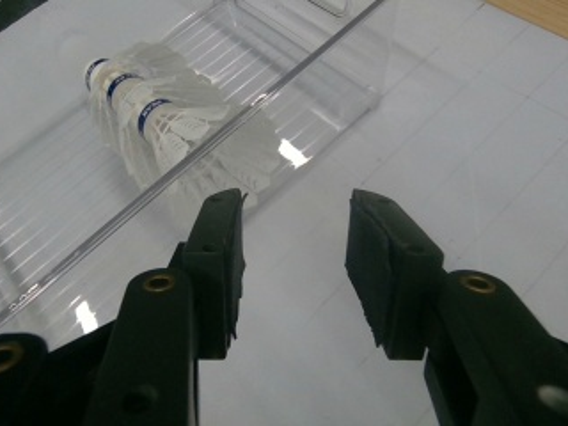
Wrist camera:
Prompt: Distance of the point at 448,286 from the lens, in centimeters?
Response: About 7.4 cm

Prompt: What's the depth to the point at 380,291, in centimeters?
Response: About 8.6 cm

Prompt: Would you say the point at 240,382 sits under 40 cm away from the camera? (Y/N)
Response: Y

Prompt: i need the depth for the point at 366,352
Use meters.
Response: About 0.175 m

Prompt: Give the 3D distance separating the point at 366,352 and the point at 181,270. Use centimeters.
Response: About 12.4 cm

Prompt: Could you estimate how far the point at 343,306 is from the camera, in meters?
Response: About 0.185 m

